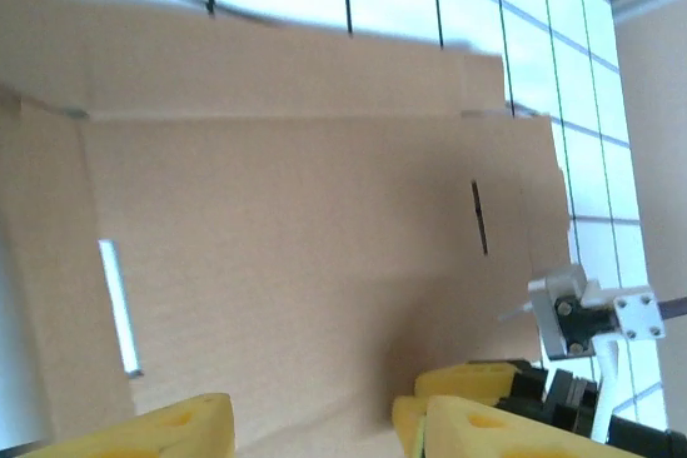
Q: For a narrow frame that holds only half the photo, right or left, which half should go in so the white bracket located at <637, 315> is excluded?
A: Left.
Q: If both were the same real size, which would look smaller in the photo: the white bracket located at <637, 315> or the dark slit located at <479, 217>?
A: The dark slit.
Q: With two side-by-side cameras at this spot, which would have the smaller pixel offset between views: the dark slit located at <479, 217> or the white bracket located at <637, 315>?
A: The dark slit.
